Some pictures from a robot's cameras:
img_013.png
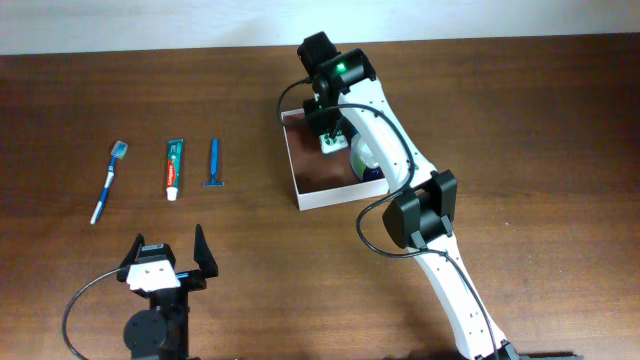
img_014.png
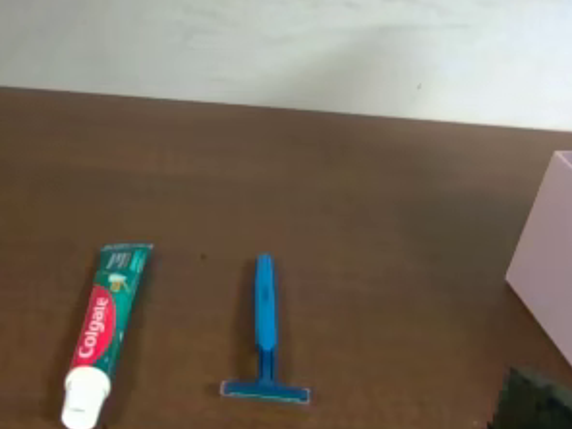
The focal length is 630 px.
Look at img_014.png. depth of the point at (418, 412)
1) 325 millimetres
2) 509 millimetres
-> 1
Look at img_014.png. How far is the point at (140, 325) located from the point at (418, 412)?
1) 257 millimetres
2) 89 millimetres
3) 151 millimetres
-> 3
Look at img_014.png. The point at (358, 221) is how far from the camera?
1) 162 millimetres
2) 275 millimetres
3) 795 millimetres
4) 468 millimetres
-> 4
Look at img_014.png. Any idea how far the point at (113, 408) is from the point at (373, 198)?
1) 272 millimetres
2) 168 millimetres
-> 1
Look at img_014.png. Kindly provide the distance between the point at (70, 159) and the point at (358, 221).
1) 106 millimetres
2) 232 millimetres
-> 2
